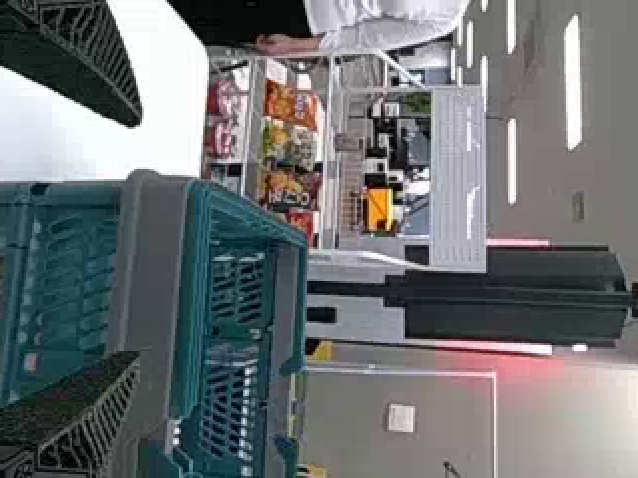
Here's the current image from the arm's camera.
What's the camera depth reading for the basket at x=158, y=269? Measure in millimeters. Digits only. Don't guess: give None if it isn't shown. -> 269
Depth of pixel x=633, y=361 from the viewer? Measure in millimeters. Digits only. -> 2101
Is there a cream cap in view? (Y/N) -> N
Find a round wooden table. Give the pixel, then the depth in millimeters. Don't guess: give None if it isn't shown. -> None
